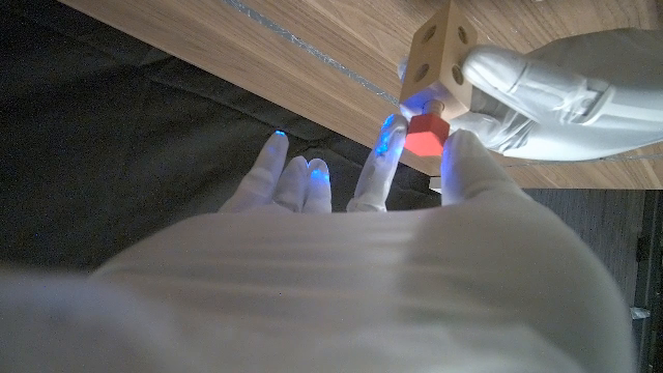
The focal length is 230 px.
Tell me the distance between the camera and the surface at (438, 167). Use cm. No need to be exact. Answer: about 79 cm
So how far is the surface at (147, 25) from the surface at (209, 62), in cm? No need to be exact. Answer: about 10 cm
What is the distance between the surface at (525, 167) and the surface at (150, 144), measured point to point, in cm? No need to be exact. Answer: about 91 cm
Looking at this photo, what's the depth of the surface at (516, 169), in cm? No need to be exact. Answer: about 65 cm
which one closer to camera, the surface at (209, 62) or the surface at (337, 130)? Answer: the surface at (209, 62)
Along the viewing direction, how far away is the surface at (150, 144), in cm? No need to be exact. Answer: about 48 cm
